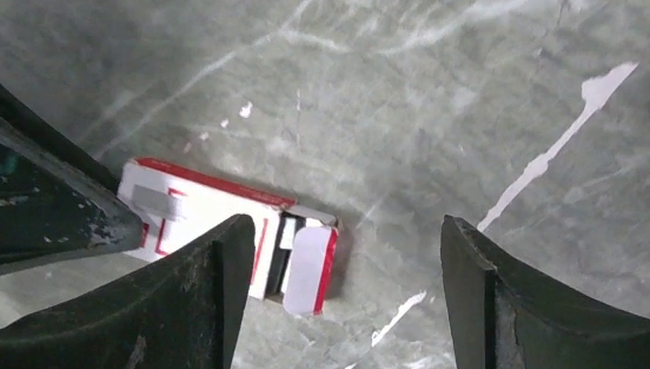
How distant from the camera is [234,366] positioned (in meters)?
0.221

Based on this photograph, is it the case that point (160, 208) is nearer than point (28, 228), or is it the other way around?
point (28, 228)

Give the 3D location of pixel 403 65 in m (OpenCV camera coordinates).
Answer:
(0.030, -0.046, 0.193)

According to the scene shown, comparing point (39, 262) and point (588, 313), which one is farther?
point (39, 262)

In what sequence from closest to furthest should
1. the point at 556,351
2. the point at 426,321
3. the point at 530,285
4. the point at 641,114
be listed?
1. the point at 556,351
2. the point at 530,285
3. the point at 641,114
4. the point at 426,321

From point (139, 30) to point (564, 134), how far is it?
0.178 m

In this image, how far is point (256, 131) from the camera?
211 mm

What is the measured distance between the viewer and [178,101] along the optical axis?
21.9cm

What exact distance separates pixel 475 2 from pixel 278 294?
132 mm

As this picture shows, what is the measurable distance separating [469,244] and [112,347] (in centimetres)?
7.4

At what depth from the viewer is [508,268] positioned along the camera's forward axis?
0.098 metres

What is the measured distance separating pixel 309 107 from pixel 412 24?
0.170 ft

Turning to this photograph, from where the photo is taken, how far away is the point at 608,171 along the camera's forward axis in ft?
0.580

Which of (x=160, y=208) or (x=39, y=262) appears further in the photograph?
(x=160, y=208)

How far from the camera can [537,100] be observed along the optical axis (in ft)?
0.594

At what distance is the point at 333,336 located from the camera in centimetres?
20.9

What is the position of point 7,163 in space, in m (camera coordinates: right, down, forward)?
(-0.101, -0.007, 0.170)

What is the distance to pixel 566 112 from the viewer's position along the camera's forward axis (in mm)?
179

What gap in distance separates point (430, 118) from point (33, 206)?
5.56 inches

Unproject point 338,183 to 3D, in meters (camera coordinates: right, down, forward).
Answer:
(0.006, -0.001, 0.203)

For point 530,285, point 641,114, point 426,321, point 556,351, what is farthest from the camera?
point 426,321

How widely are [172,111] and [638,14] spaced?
18.4 centimetres

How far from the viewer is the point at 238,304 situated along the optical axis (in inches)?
5.52
